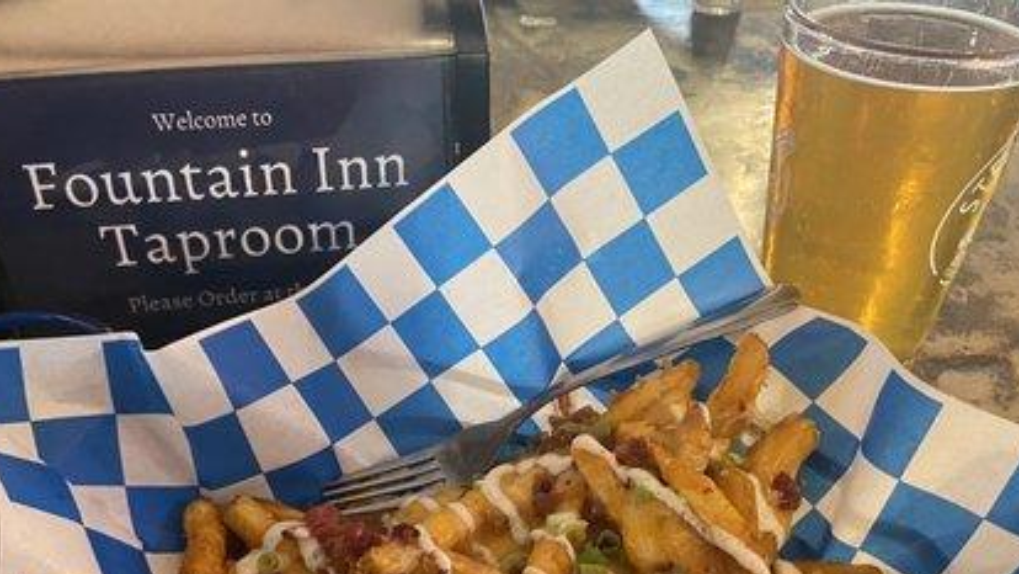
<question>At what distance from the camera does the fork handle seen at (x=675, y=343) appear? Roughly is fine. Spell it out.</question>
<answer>Twenty-two inches.</answer>
